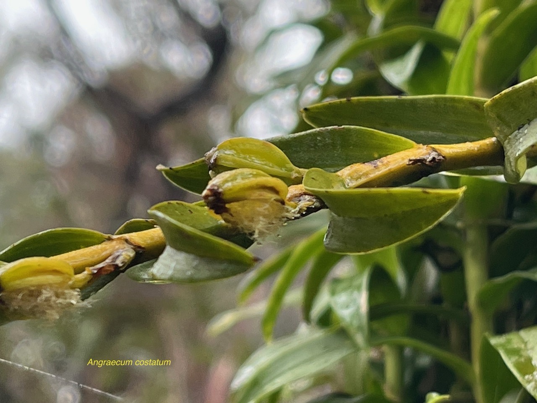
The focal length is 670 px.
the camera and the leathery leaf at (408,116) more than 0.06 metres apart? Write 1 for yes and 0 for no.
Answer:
1
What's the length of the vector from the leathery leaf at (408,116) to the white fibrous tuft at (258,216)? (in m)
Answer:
0.035 metres
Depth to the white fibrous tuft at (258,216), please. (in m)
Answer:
0.076 metres
